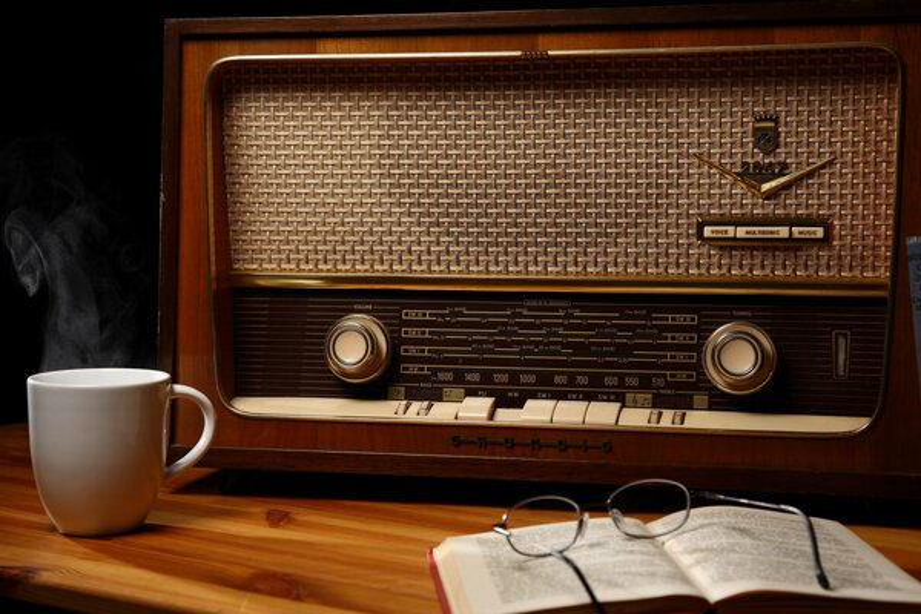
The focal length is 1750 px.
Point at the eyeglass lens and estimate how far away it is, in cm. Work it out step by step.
Location: (650, 507)
Edges: (608, 511), (689, 504)
Span in the image = √((689 − 608)² + (511 − 504)²) = 81 px
True span ≈ 5.5 cm
Depth = focal length × true span ÷ span in the image = 1750 × 5.5 ÷ 81 = 118.8 cm
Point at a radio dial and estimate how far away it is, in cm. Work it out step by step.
Location: (739, 358)
Edges: (703, 346), (772, 370)
Span in the image = √((772 − 703)² + (370 − 346)²) = 73 px
True span ≈ 4.8 cm
Depth = focal length × true span ÷ span in the image = 1750 × 4.8 ÷ 73 = 115.1 cm
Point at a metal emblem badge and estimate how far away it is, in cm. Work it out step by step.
Location: (765, 171)
Edges: (699, 160), (834, 158)
Span in the image = √((834 − 699)² + (160 − 158)²) = 135 px
True span ≈ 8.9 cm
Depth = focal length × true span ÷ span in the image = 1750 × 8.9 ÷ 135 = 115.4 cm
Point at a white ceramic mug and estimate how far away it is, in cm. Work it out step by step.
Location: (105, 444)
Edges: (52, 521), (155, 372)
Span in the image = √((155 − 52)² + (521 − 372)²) = 181 px
True span ≈ 11.3 cm
Depth = focal length × true span ÷ span in the image = 1750 × 11.3 ÷ 181 = 109.3 cm
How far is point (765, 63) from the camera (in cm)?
115.0
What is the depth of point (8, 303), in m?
1.501
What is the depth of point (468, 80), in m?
1.191
